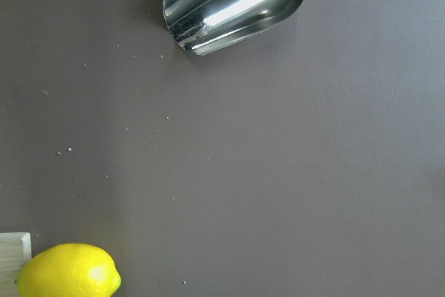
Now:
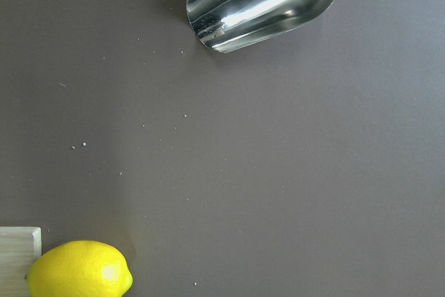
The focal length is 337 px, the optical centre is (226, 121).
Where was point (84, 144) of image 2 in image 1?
[70, 149]
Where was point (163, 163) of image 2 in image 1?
[147, 164]
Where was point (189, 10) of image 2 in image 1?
[166, 14]
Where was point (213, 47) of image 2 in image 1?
[192, 49]
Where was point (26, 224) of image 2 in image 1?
[15, 230]
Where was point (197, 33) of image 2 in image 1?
[175, 37]
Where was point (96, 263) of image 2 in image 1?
[83, 264]
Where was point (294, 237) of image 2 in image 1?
[280, 233]
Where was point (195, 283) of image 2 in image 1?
[184, 282]
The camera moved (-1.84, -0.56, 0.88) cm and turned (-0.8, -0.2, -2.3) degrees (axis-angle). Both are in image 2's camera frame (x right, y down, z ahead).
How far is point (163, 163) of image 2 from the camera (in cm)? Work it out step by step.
Same point in image 1: (147, 164)
Lens distortion: small
With the camera's turn undone = (147, 164) rotated by (0.8, 0.2, 2.3) degrees = (147, 156)
Shift in x = 147 - 163 = -16 px
Pixels from centre = 147 - 226 = -79 px
Depth = (focal length * move right - pixels from centre * move ahead) / shift = (337 * (-1.84) - (-79) * 0.88) / (-16) = (-620.08 - (-69.52)) / (-16) = -550.56 / (-16) = 34.4 cm
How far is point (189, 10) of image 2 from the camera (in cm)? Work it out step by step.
Same point in image 1: (166, 14)
Lens distortion: small
With the camera's turn undone = (166, 14) rotated by (0.8, 0.2, 2.3) degrees = (171, 7)
Shift in x = 171 - 189 = -18 px
Pixels from centre = 171 - 226 = -55 px
Depth = (focal length * move right - pixels from centre * move ahead) / shift = (337 * (-1.84) - (-55) * 0.88) / (-18) = (-620.08 - (-48.4)) / (-18) = -571.68 / (-18) = 31.8 cm
